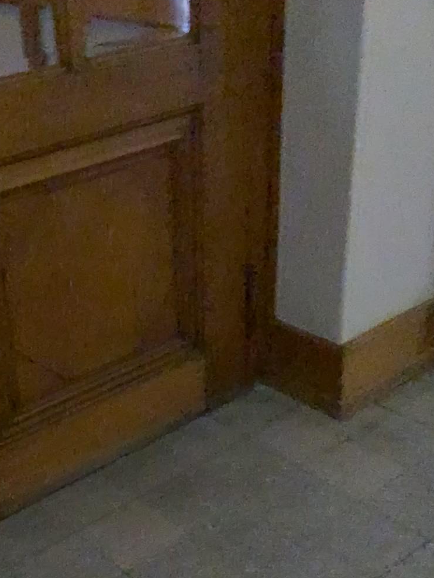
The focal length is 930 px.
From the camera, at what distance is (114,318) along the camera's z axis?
2390 millimetres

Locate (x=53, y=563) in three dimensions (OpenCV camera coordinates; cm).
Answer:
(-39, 65, 214)

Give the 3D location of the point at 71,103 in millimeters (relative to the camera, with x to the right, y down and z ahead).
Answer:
(-325, -412, 2086)

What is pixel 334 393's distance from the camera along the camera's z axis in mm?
2690

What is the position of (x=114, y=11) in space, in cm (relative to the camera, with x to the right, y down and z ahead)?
(-39, -104, 356)

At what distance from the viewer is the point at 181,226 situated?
2.47m

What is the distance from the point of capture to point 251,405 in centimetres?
275

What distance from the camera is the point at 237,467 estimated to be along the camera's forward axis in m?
2.49

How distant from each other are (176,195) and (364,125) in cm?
51

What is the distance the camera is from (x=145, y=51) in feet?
7.31

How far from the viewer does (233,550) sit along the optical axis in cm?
219

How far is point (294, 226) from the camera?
8.67 ft

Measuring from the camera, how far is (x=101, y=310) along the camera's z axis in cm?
235
